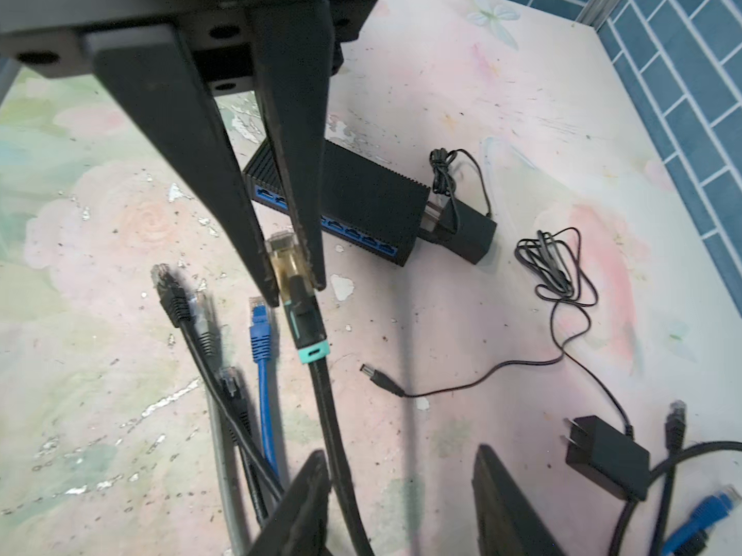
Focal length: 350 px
- If the black power adapter at (605, 456) is towed to the right on screen, is it being pulled toward the switch at (364, 194)?
- no
- Which direction, right or left, in the camera's frame, would you tell someone to slide the black power adapter at (605, 456) so it sits level with the gripper side to side?
- left
